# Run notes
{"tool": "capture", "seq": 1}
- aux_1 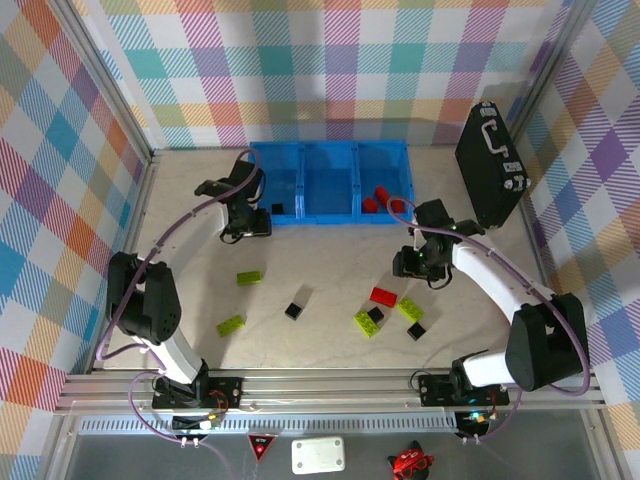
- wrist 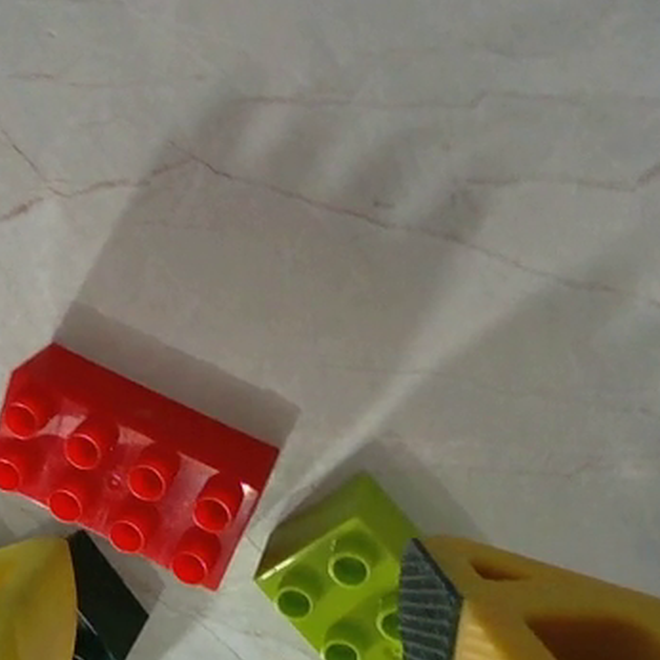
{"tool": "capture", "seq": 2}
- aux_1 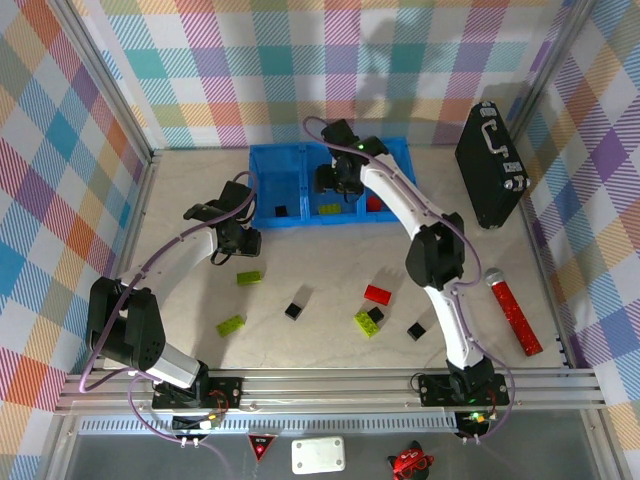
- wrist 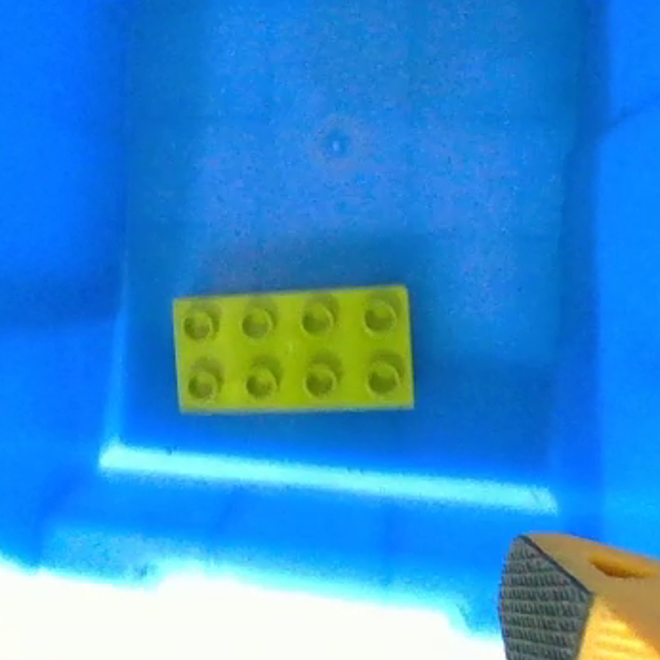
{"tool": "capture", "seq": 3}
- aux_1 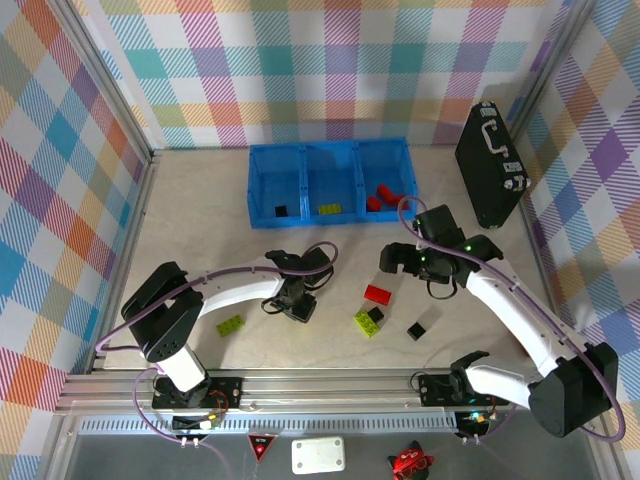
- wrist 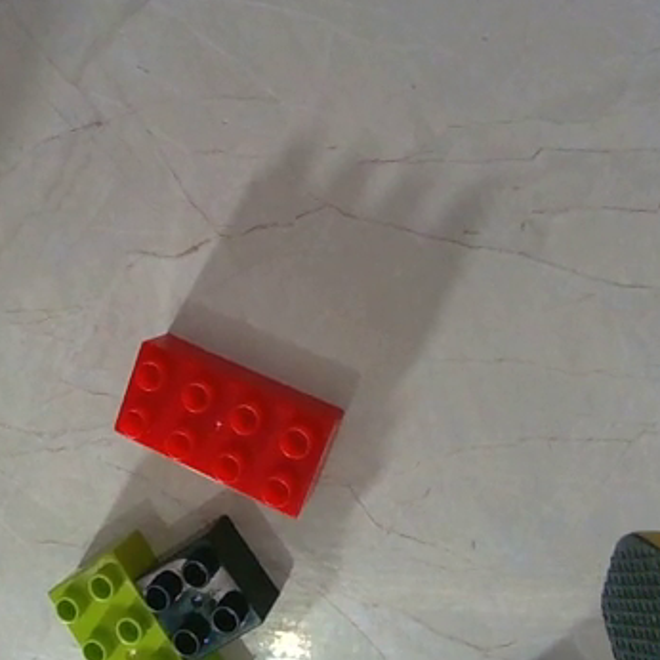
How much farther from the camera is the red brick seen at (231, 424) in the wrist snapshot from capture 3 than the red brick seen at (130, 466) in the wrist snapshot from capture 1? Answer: 5.0 centimetres
